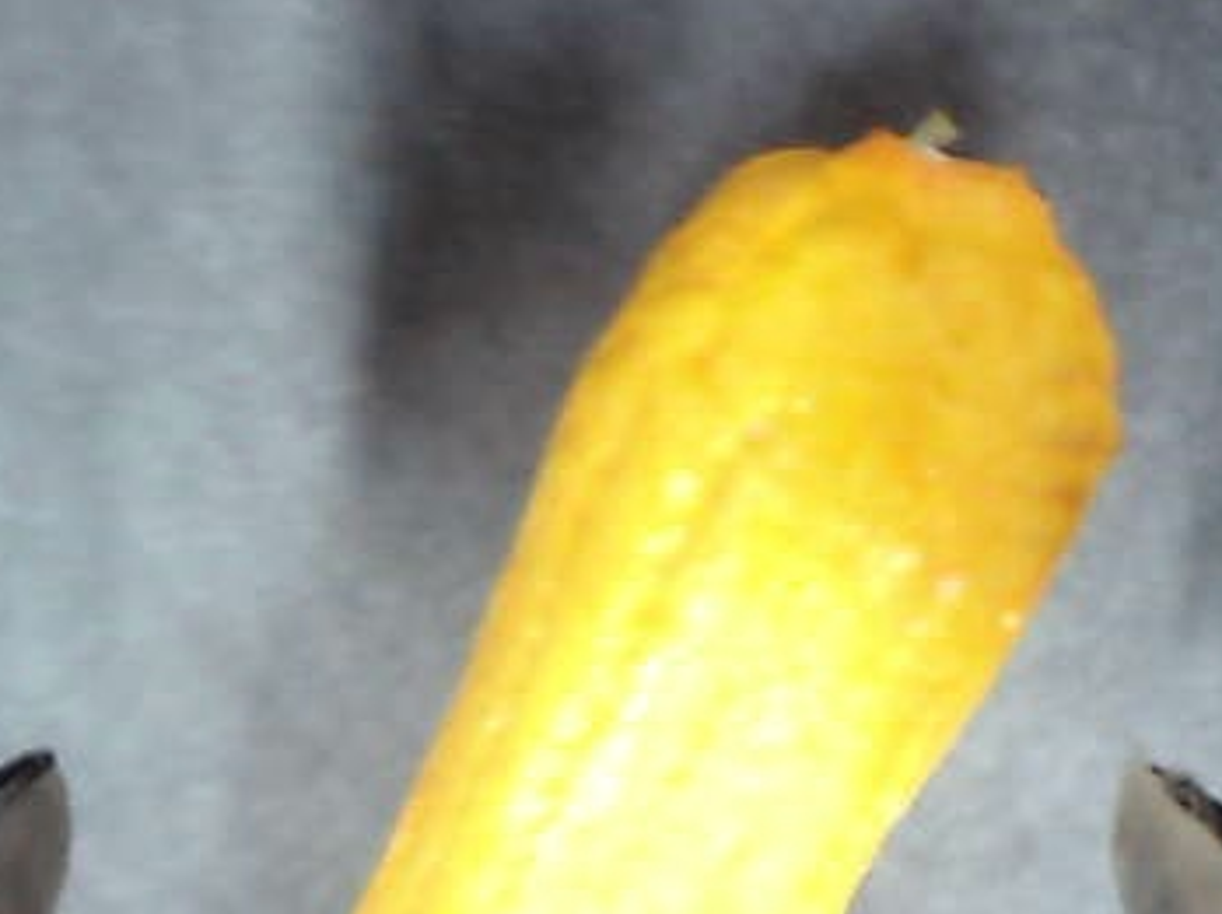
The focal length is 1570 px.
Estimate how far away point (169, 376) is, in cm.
16.9
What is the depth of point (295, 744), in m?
0.178
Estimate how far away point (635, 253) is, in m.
0.157
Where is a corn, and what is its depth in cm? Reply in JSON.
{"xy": [712, 730], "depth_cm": 12.5}
